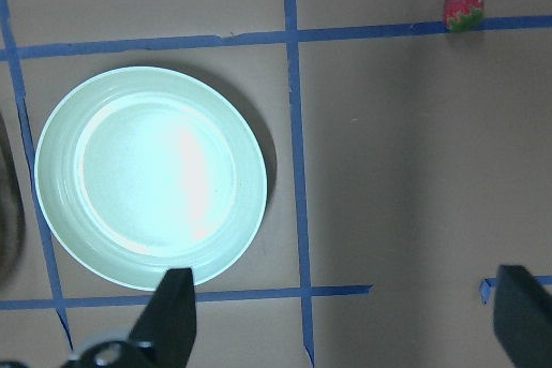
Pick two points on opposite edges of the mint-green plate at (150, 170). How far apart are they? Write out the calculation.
Actual size ≈ 19.5 cm
Opposite edges: (37, 190), (262, 163)
Apparent size = sqrt((262 - 37)^2 + (190 - 163)^2) = 227 px
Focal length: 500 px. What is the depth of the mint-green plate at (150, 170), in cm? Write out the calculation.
Distance from the camera = focal length * actual size / apparent size = 500 * 19.5 / 227 = 43.0 cm
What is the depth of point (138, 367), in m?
0.10
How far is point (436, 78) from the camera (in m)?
0.43
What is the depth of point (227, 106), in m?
0.41
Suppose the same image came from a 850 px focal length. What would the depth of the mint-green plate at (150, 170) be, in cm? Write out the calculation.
Distance from the camera = focal length * actual size / apparent size = 850 * 19.5 / 227 = 73.0 cm
